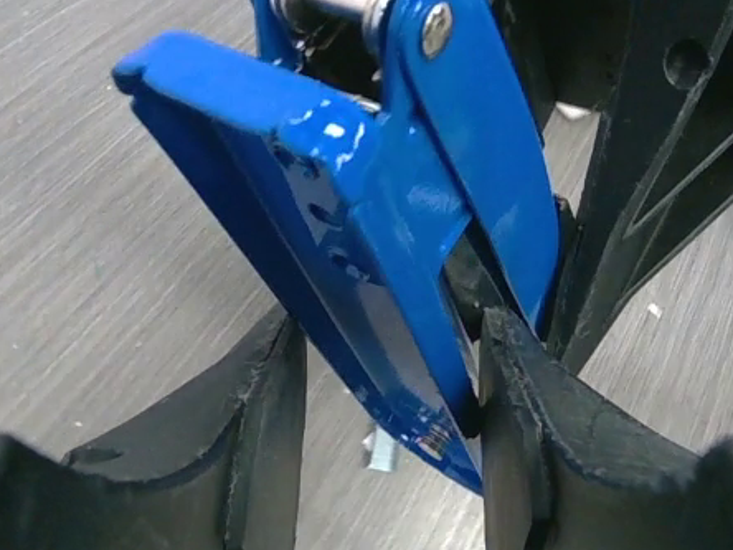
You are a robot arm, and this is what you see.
Prompt: How far away from the viewer does the point at (439, 230) sit?
(1) 11 centimetres (2) 19 centimetres
Response: (1)

Prompt: How far away from the viewer does the point at (576, 349) sit?
(1) 17 centimetres (2) 9 centimetres
Response: (1)

Prompt: How far away from the viewer does the point at (514, 278) sit?
(1) 13 centimetres (2) 7 centimetres
Response: (1)

Prompt: How far away from the viewer does the point at (685, 58) sit?
(1) 13 centimetres (2) 19 centimetres (3) 41 centimetres (4) 28 centimetres
Response: (1)

Prompt: How far away from the viewer does the point at (258, 179) sit?
(1) 10 centimetres (2) 16 centimetres
Response: (1)

